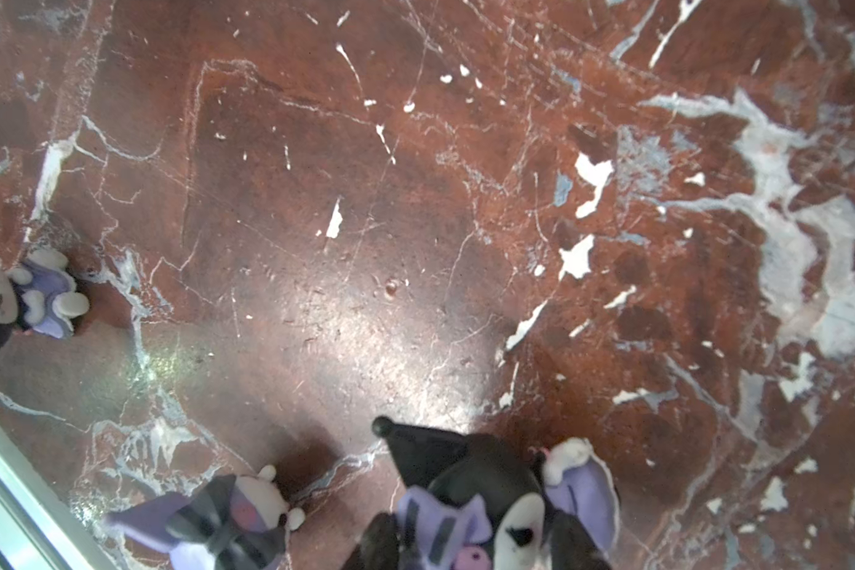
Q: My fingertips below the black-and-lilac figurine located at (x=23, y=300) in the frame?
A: Yes.
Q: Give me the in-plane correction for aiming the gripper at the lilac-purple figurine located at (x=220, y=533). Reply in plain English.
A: Lining up the fingers on the lilac-purple figurine located at (x=220, y=533) means moving them 7.1 cm to the left and 2.6 cm down.
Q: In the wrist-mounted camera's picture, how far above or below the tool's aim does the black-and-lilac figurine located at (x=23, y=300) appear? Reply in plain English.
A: The vertical component of the black-and-lilac figurine located at (x=23, y=300)'s offset from the gripper axis, in the wrist image, is 1.3 cm up.
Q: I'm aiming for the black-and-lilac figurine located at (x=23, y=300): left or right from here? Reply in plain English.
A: With respect to the fingers, the black-and-lilac figurine located at (x=23, y=300) is located on the left.
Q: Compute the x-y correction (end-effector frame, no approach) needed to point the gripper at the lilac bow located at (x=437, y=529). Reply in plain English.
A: Depth aside, aligning with the lilac bow located at (x=437, y=529) needs a move of 0.6 cm to the left and 0.5 cm up.
